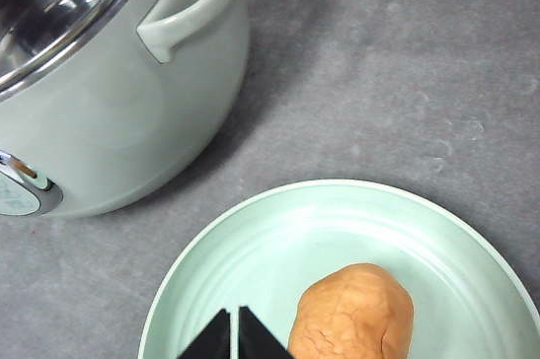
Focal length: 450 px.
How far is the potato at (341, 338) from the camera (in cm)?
19.4
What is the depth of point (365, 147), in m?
0.286
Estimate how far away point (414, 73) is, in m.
0.296
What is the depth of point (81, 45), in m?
0.206
